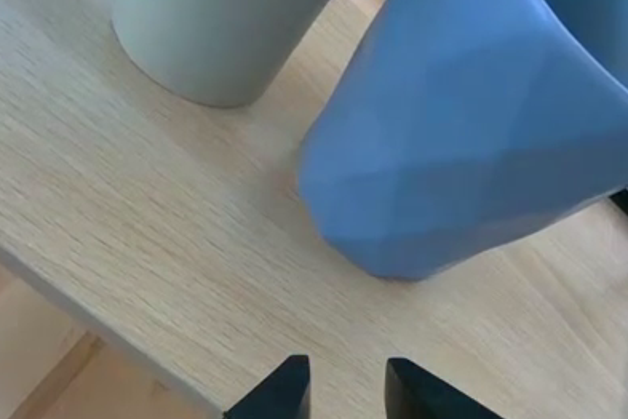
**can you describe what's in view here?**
a blue faceted container and a smooth grey-green one, only partly in view, are on a light wooden surface. the dark tips of a gripper poke in at the bottom, and there's more wood below the surface's edge at the lower left.

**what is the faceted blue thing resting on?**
a light wooden surface

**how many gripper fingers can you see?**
there are two gripper fingers.

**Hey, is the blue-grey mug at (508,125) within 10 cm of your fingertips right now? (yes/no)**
yes

